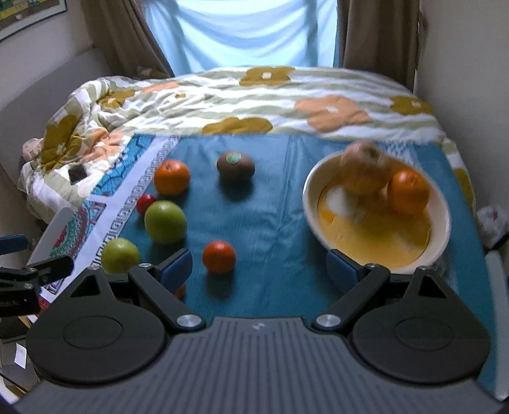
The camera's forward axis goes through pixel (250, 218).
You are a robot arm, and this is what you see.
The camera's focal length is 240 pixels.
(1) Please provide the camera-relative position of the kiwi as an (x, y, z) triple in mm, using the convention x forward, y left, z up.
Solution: (334, 33, 42)
